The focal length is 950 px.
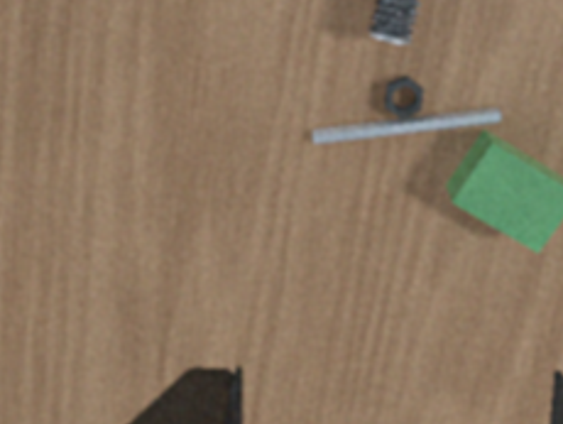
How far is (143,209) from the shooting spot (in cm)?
44.2

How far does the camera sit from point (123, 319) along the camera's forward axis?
1.514 ft

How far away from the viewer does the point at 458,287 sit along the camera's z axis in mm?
447

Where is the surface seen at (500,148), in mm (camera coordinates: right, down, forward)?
(92, -27, 398)

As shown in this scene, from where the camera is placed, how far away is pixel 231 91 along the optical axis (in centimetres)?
42.2

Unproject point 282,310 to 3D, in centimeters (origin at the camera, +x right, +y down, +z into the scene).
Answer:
(0.1, 4.7, 45.6)

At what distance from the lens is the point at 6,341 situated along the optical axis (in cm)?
46.9

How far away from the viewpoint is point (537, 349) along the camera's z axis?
0.46 metres

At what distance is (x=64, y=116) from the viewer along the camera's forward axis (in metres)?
0.43

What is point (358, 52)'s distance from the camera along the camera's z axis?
1.355 feet
